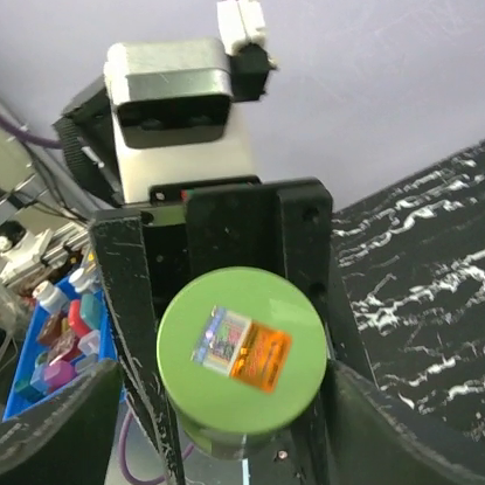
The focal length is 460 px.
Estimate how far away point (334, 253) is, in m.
0.647
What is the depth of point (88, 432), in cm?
11.2
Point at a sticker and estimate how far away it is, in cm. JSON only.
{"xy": [247, 351], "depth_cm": 12.7}
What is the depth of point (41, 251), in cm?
104.3
